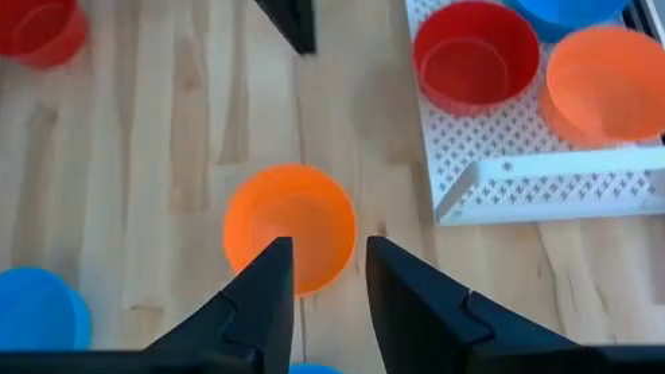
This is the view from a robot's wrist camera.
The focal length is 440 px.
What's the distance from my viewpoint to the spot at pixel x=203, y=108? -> The spot at pixel x=203, y=108 has a depth from the camera of 47.3 cm.
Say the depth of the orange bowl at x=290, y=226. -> Relative to the camera, the orange bowl at x=290, y=226 sits at a depth of 43.0 cm.
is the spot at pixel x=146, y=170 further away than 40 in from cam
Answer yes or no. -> No
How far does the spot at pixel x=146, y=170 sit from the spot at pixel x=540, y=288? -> The spot at pixel x=540, y=288 and the spot at pixel x=146, y=170 sit about 40.3 cm from each other.
